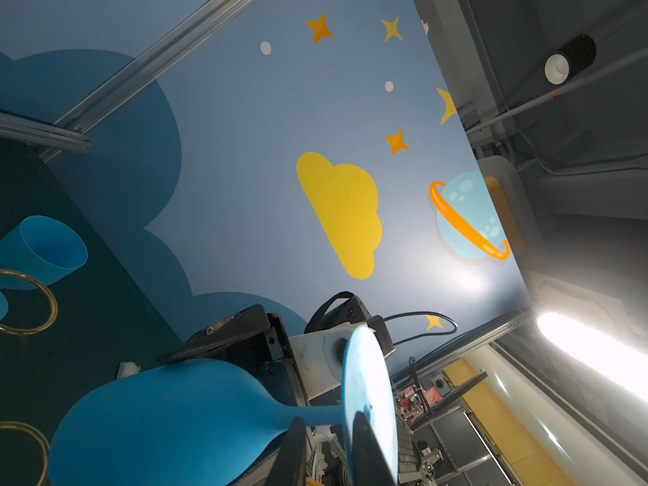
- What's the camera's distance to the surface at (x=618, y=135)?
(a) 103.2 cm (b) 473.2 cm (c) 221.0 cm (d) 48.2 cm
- (c) 221.0 cm
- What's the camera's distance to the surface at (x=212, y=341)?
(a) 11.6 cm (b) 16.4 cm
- (b) 16.4 cm
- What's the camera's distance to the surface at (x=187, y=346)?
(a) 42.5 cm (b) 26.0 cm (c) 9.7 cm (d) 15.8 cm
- (d) 15.8 cm
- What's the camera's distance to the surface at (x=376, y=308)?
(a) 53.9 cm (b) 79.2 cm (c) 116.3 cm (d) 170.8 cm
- (b) 79.2 cm
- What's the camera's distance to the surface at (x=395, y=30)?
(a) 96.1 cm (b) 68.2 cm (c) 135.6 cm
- (b) 68.2 cm
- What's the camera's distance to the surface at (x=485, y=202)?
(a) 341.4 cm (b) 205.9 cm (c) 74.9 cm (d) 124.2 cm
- (c) 74.9 cm
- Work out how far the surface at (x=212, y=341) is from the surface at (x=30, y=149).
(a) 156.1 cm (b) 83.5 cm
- (b) 83.5 cm
